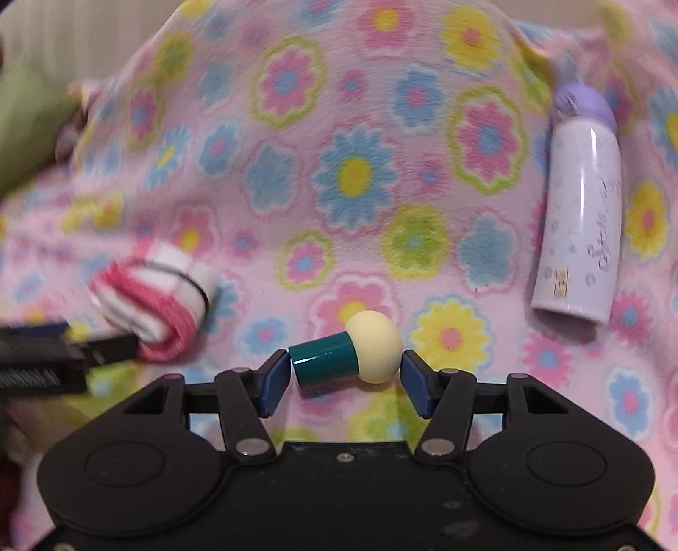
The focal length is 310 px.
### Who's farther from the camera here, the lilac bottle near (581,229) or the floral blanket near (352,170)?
the floral blanket

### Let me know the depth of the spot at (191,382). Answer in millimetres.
about 162 millimetres

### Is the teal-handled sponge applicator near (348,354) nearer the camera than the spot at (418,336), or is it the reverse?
the teal-handled sponge applicator near (348,354)

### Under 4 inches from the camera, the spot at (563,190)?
no

